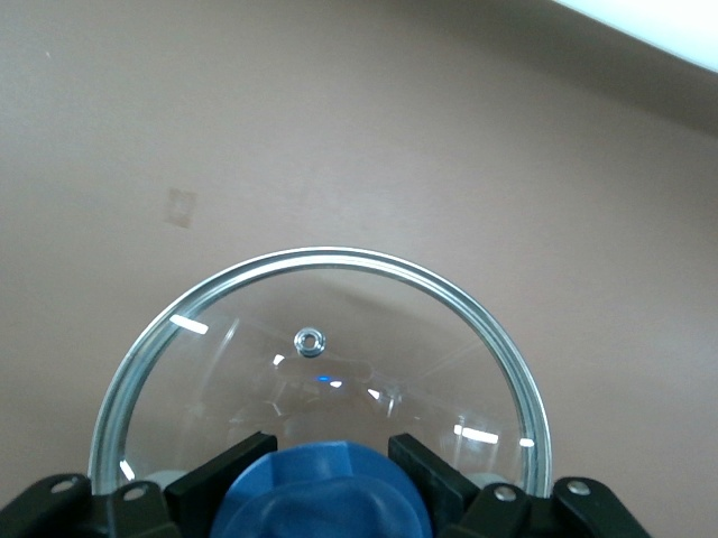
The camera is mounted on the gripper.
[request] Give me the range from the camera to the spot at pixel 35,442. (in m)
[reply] 0.353
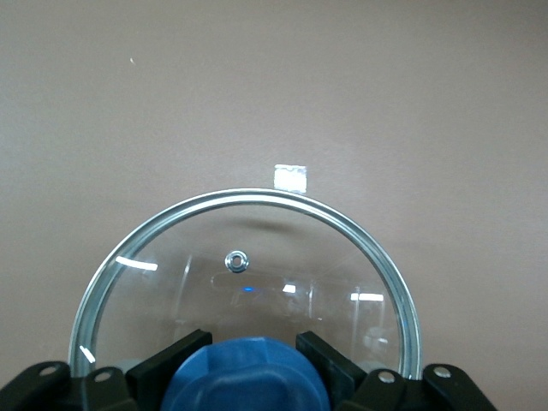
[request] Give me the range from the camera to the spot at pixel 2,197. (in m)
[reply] 0.255
